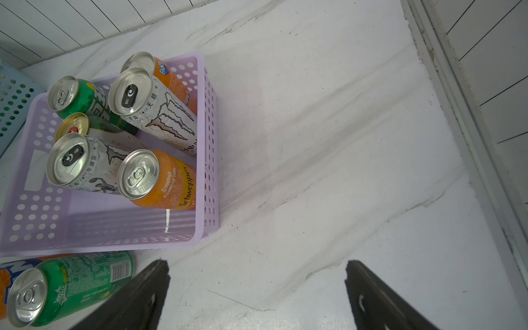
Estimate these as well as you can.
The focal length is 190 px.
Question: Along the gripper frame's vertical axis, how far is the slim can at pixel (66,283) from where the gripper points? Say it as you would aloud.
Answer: Down: twelve centimetres

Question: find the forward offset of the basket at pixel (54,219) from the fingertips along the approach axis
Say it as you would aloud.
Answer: Nineteen centimetres

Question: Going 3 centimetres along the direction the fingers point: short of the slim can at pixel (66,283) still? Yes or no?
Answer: Yes

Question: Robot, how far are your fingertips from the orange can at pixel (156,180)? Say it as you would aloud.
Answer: Sixteen centimetres

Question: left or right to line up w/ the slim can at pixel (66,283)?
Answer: Left

